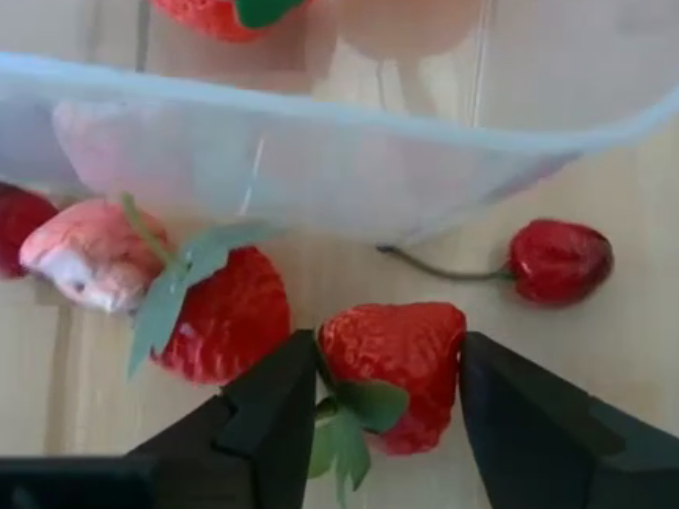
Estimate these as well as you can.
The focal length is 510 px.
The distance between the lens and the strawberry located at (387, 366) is 9.5 cm.
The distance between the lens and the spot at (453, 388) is 9.9 cm.
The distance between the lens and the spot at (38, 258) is 10.8 cm.
